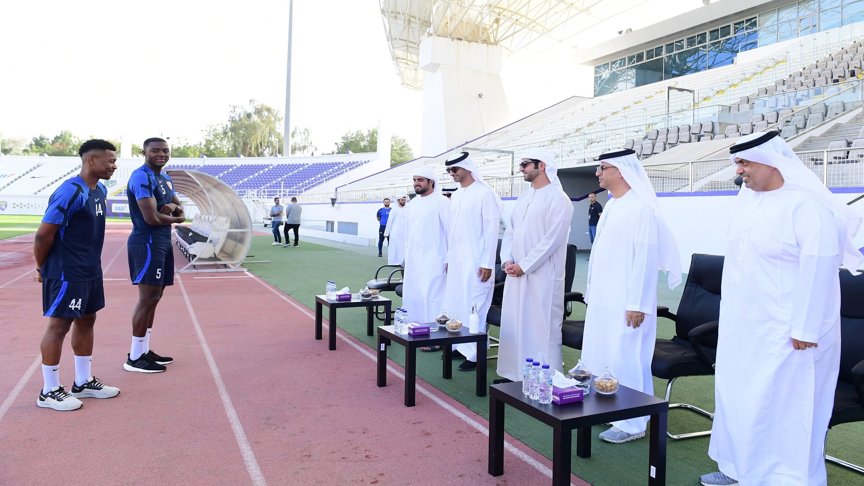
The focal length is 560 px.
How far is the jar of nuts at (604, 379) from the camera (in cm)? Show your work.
Opposite edges: (598, 376), (614, 393)
True span: about 12.3 cm
Span in pixels = sqrt((614 - 598)^2 + (393 - 376)^2) = 23 px
Depth = focal length * true span / span in pixels = 560 * 12.3 / 23 = 299.5 cm
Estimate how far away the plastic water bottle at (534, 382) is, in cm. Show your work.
Opposite edges: (535, 360), (532, 399)
True span: about 19.5 cm
Span in pixels = sqrt((535 - 532)^2 + (399 - 360)^2) = 39 px
Depth = focal length * true span / span in pixels = 560 * 19.5 / 39 = 280.0 cm
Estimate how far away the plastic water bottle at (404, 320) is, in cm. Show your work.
Opposite edges: (405, 309), (403, 335)
True span: about 20.7 cm
Span in pixels = sqrt((405 - 403)^2 + (335 - 309)^2) = 26 px
Depth = focal length * true span / span in pixels = 560 * 20.7 / 26 = 445.8 cm
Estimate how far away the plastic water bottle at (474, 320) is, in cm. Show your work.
Opposite edges: (473, 302), (474, 334)
True span: about 25.4 cm
Span in pixels = sqrt((474 - 473)^2 + (334 - 302)^2) = 32 px
Depth = focal length * true span / span in pixels = 560 * 25.4 / 32 = 444.5 cm
